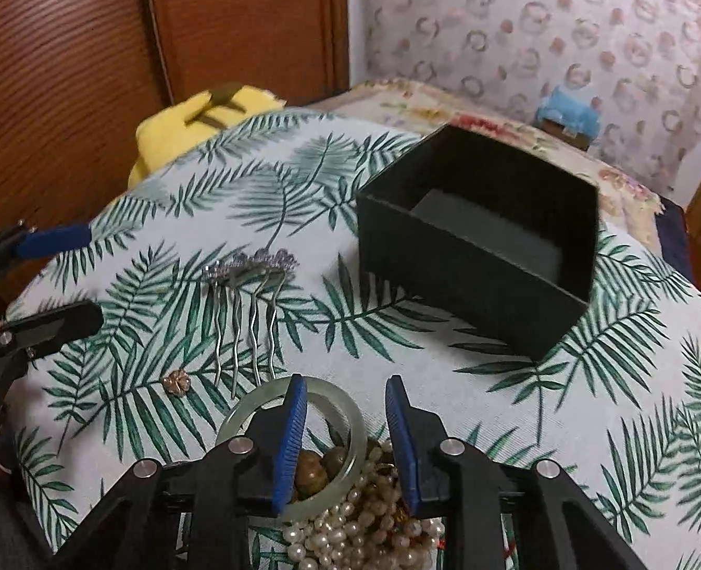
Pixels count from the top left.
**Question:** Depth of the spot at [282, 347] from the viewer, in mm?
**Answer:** It's roughly 170 mm from the lens.

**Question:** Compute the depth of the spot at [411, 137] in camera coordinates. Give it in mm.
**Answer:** Depth: 310 mm.

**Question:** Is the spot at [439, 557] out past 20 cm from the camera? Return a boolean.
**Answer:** False

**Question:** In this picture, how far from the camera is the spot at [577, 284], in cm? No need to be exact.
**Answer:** Approximately 14 cm.

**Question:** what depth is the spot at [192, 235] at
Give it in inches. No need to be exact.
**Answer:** It's roughly 9 in from the lens.

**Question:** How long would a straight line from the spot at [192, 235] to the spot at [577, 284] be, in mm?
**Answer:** It comes to 270 mm.

